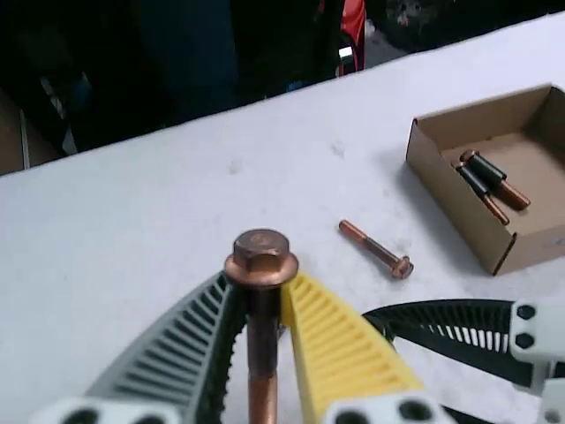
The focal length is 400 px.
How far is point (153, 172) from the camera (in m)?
0.43
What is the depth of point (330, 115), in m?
0.47
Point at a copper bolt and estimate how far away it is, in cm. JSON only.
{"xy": [260, 261], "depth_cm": 11.4}
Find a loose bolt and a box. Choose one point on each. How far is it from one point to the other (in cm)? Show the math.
Loose bolt: at (375, 250), depth ~ 33.1 cm
Box: at (449, 189), depth ~ 34.4 cm
Difference across the image ~ 8.4 cm
Depth difference = 34.4 - 33.1 = 1.3 cm
Straight-line distance = sqrt(difference across the image**2 + depth difference**2) = sqrt(8.4**2 + 1.3**2) = 8.5 cm
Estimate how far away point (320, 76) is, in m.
0.81
